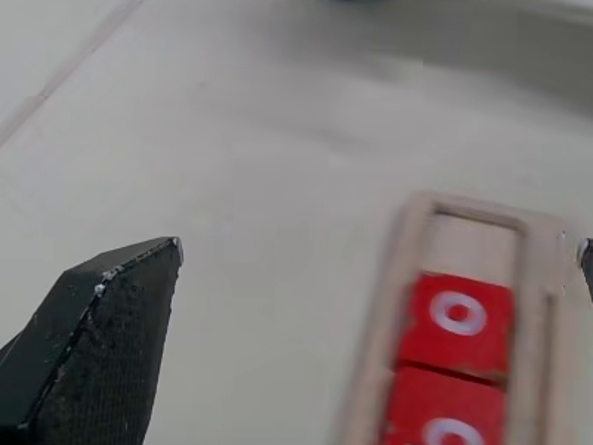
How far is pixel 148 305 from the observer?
0.09 meters

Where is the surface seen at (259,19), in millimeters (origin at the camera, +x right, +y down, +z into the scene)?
(-18, -98, 281)

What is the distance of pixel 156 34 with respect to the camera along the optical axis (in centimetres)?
27.9

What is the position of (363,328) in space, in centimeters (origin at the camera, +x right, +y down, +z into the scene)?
(2.1, 3.4, 18.5)

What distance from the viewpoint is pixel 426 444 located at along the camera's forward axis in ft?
0.50

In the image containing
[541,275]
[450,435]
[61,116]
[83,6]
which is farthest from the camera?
[83,6]

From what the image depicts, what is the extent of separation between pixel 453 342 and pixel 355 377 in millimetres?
31

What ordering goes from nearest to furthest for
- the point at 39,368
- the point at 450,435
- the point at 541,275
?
the point at 39,368
the point at 450,435
the point at 541,275

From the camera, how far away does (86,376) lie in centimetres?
6.9

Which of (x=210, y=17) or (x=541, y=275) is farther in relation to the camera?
(x=210, y=17)

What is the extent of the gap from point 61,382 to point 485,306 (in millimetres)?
138

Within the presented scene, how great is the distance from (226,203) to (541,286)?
0.11 metres

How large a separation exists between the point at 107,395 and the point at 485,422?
0.375 ft

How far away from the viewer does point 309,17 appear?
27.9 cm

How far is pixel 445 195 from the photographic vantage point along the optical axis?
0.690 feet

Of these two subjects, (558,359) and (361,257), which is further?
(361,257)

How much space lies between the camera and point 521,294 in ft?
0.61

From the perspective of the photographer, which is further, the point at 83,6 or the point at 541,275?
the point at 83,6

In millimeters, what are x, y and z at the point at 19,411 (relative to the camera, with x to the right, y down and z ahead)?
(-27, 19, 59)

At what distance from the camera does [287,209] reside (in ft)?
0.70

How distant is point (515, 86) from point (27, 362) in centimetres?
22.7

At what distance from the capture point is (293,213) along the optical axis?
0.21 m

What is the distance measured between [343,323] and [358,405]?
0.095 ft
